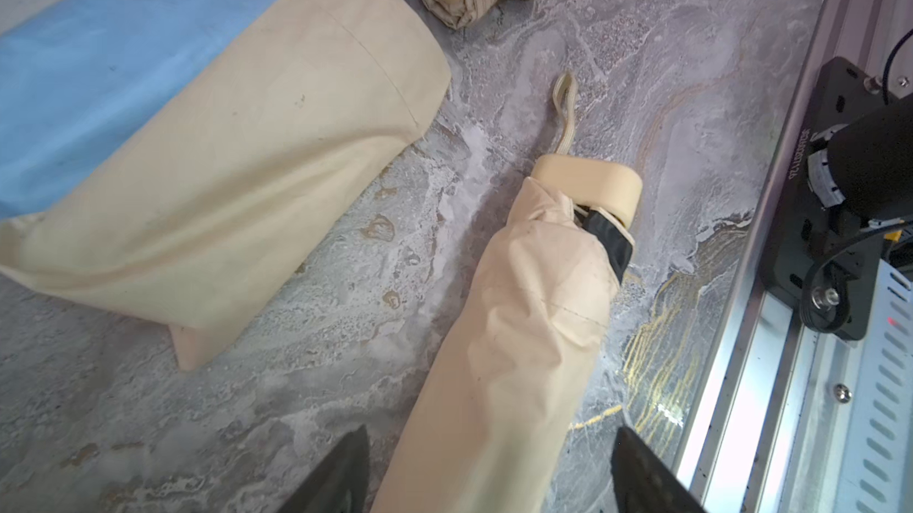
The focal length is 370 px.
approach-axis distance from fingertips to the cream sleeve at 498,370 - 38 mm
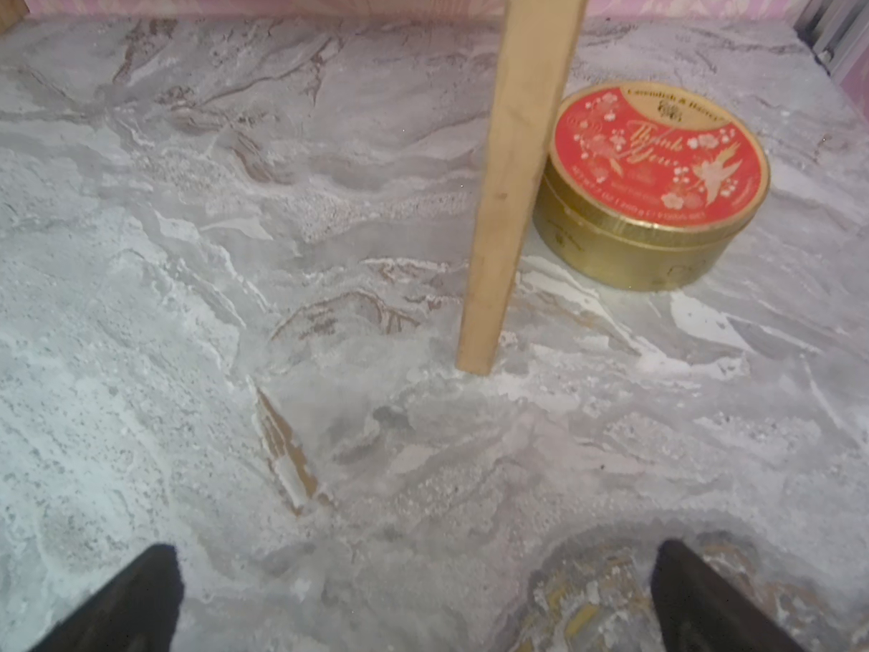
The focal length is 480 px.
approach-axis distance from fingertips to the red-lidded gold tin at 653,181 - 146 mm
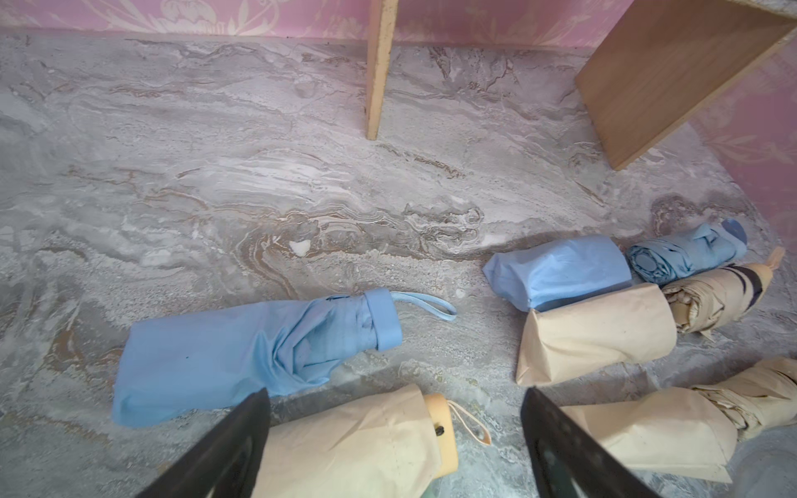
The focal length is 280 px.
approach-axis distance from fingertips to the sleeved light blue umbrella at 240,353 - 84 mm
